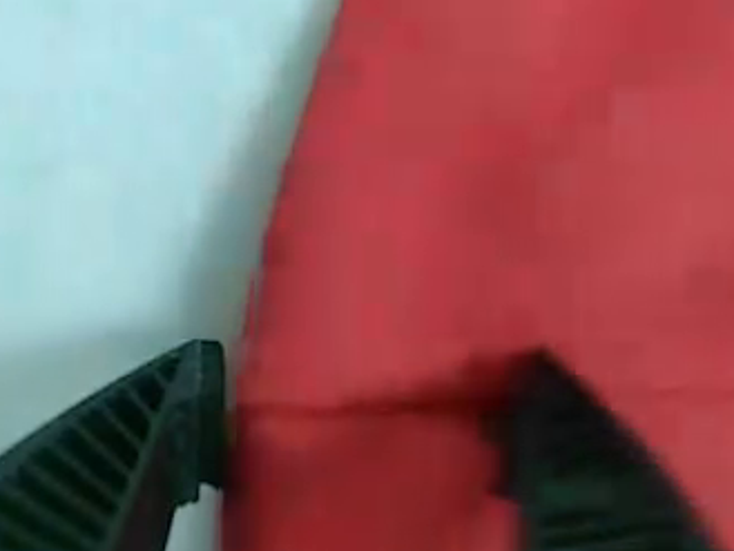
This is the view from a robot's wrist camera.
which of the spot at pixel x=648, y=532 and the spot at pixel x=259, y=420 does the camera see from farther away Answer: It's the spot at pixel x=259, y=420.
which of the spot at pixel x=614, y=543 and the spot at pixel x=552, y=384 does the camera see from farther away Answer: It's the spot at pixel x=552, y=384.
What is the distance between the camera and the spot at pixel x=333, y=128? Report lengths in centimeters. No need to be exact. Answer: I'd say 13 cm.
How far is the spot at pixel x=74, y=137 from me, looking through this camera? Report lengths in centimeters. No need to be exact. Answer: I'd say 13 cm.
